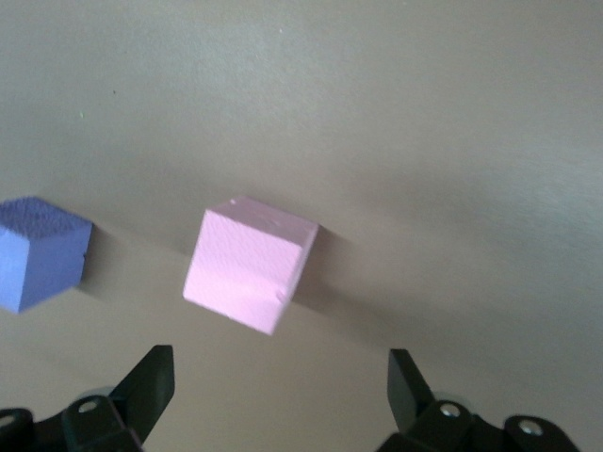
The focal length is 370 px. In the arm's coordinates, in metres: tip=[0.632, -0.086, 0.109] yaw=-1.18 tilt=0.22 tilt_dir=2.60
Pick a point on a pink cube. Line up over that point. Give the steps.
Pink cube: at (252, 276)
Spot straight below the gripper: (317, 280)
Error right in the image ≈ -0.029 m
Error up in the image ≈ 0.024 m
Image right, in the arm's axes = (cos(yaw), sin(yaw)) = (cos(-1.18), sin(-1.18)) = (0.381, -0.925)
Image up, in the arm's axes = (-sin(yaw), cos(yaw)) = (0.925, 0.381)
Move = error right × image right + error up × image up = -0.029 × (0.381, -0.925) + 0.024 × (0.925, 0.381) = (0.011, 0.036) m
New position = tip + move = (0.632, -0.086) + (0.011, 0.036) = (0.643, -0.050) m
Length of the move = √(0.011² + 0.036²) = 0.038 m
Lined up before moving (within 0.02 m)? 0.038 ≥ 0.02, so no
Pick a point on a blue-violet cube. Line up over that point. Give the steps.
Blue-violet cube: at (37, 252)
Spot straight below the gripper: (317, 280)
Error right in the image ≈ -0.191 m
Error up in the image ≈ 0.030 m
Image right, in the arm's axes = (cos(yaw), sin(yaw)) = (cos(-1.18), sin(-1.18)) = (0.381, -0.925)
Image up, in the arm's axes = (-sin(yaw), cos(yaw)) = (0.925, 0.381)
Move = error right × image right + error up × image up = -0.191 × (0.381, -0.925) + 0.030 × (0.925, 0.381) = (-0.045, 0.188) m
New position = tip + move = (0.632, -0.086) + (-0.045, 0.188) = (0.587, 0.102) m
Length of the move = √((-0.045)² + 0.188²) = 0.193 m
Lined up before moving (within 0.02 m)? 0.193 ≥ 0.02, so no
